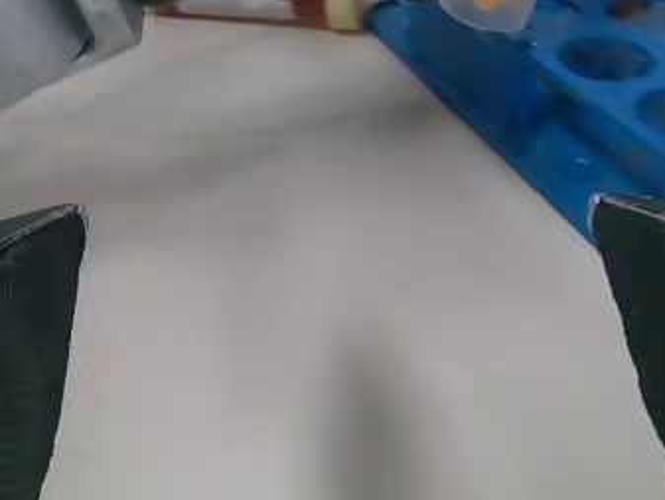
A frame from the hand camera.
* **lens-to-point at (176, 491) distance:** 0.179 metres
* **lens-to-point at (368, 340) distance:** 0.212 metres
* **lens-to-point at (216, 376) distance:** 0.204 metres
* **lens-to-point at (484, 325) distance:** 0.217 metres
